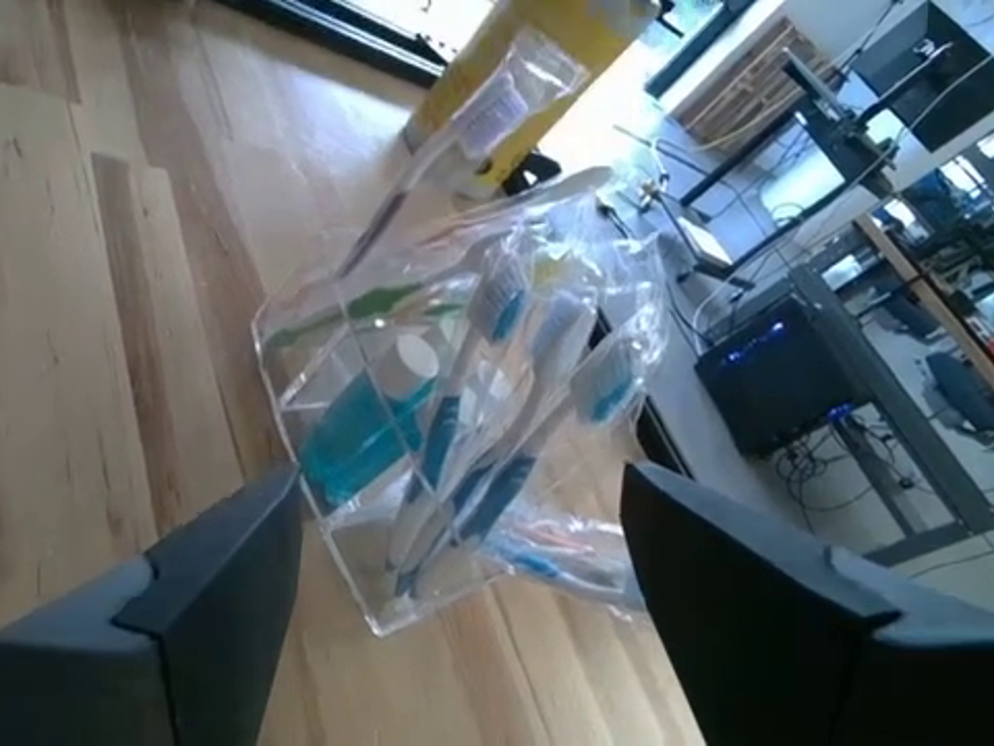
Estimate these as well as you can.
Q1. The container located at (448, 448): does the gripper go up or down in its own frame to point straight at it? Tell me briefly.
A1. It's down.

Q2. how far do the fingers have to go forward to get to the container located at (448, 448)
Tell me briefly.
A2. The container located at (448, 448) is 5.6 inches ahead.

